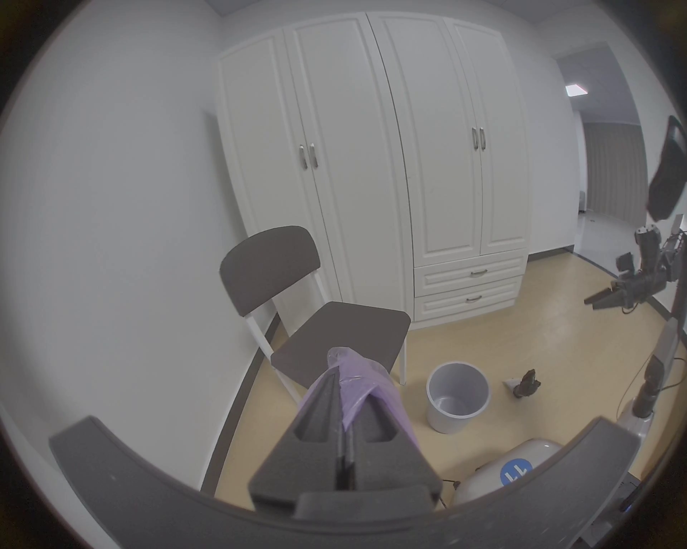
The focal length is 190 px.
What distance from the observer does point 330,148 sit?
2.262 ft

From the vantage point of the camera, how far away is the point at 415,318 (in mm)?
1065

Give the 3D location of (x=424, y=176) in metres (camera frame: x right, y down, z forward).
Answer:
(0.367, -0.442, 0.727)

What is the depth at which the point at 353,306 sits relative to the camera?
0.745 meters

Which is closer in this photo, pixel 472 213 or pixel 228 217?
pixel 472 213

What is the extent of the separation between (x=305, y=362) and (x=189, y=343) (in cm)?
54.3

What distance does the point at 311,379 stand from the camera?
0.461m

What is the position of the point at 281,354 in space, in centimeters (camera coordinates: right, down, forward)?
(-20.4, 26.1, 56.6)

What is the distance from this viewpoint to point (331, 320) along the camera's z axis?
0.683m

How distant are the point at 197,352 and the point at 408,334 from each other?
3.759 feet

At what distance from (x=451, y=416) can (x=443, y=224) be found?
2.625 feet

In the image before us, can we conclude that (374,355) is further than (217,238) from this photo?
No

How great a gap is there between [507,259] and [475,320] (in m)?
0.435

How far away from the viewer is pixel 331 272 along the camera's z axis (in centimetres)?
94.5

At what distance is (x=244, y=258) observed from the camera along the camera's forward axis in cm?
50.4

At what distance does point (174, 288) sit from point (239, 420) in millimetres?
723

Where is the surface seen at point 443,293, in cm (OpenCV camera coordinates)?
(57.9, 10.4, 98.4)

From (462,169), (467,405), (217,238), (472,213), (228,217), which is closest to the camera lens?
(467,405)

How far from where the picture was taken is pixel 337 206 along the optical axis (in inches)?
31.51

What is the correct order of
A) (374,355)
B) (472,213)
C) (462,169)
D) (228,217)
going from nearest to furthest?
(374,355), (462,169), (472,213), (228,217)

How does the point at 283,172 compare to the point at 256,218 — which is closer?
the point at 283,172

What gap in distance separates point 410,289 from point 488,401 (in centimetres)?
65.3

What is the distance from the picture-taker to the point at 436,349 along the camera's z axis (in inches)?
36.97
